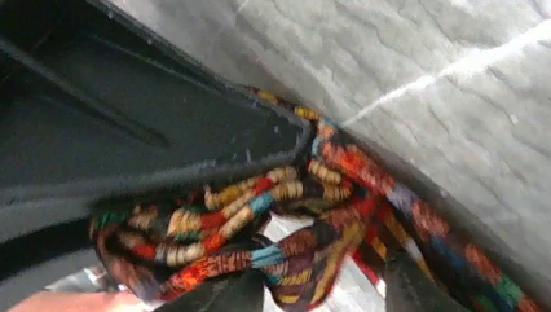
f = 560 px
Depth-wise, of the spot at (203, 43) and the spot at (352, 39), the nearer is the spot at (352, 39).
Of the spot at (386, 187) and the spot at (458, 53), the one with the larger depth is the spot at (386, 187).
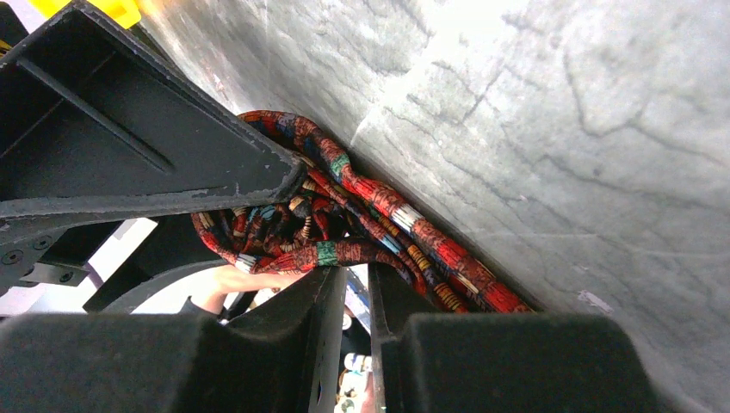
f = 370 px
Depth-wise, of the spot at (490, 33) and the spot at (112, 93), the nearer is the spot at (490, 33).
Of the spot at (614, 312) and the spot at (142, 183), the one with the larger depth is the spot at (142, 183).
